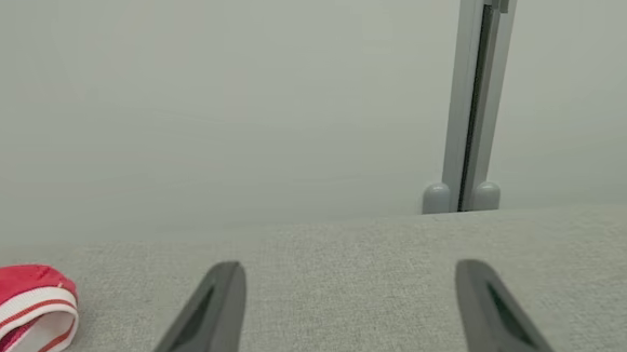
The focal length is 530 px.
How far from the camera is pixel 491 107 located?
27.88 inches

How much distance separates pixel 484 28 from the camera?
683mm

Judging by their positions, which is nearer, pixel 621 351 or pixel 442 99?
pixel 621 351

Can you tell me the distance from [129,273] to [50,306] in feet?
0.285

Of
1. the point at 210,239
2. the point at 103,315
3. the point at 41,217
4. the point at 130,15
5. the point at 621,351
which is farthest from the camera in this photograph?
the point at 41,217

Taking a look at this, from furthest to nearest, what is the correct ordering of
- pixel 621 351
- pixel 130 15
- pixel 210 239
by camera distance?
pixel 130 15 → pixel 210 239 → pixel 621 351

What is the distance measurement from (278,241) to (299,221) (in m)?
0.371

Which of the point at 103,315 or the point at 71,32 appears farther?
the point at 71,32

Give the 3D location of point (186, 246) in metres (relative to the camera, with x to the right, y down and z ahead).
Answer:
(-0.091, 0.052, 0.389)

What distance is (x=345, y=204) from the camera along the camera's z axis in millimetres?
755

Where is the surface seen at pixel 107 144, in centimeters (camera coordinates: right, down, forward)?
(-25.7, -3.8, 69.9)

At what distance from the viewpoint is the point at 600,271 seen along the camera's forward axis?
0.324 metres

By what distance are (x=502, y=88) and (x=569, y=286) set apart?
0.441 m

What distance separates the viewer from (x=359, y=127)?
71.0 centimetres

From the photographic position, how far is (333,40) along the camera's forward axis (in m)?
0.662

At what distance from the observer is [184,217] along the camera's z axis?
0.749 metres

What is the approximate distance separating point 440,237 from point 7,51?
1.788 ft

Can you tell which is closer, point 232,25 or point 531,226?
point 531,226

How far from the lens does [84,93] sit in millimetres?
671

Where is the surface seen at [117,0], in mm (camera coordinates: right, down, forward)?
(-215, -193, 631)

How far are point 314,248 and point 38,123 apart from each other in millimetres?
468

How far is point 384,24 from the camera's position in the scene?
65.7 centimetres

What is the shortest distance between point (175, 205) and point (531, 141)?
50.2 cm
